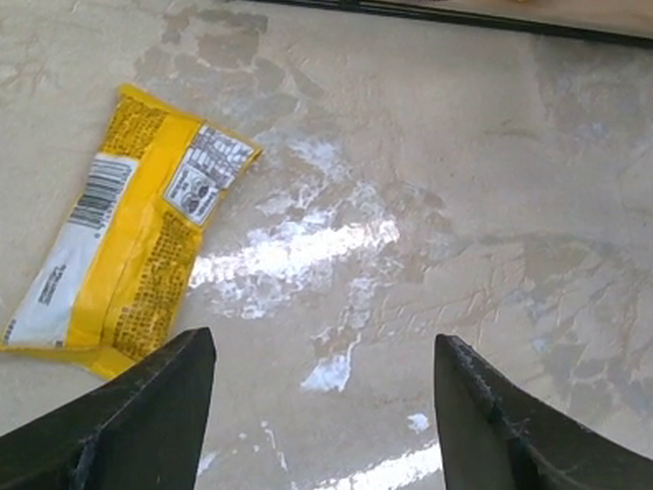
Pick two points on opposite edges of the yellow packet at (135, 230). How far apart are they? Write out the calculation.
True span ≈ 10.6 cm
Opposite edges: (71, 361), (191, 117)
Span in pixels = √((191 - 71)² + (361 - 117)²) = 272 px
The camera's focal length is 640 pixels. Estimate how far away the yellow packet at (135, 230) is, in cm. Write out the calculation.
Depth = focal length × true span / span in pixels = 640 × 10.6 / 272 = 24.9 cm
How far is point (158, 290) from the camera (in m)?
0.244
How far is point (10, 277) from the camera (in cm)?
24.6
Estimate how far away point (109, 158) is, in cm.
25.0
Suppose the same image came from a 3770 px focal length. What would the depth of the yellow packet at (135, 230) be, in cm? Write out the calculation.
Depth = focal length × true span / span in pixels = 3770 × 10.6 / 272 = 146.9 cm
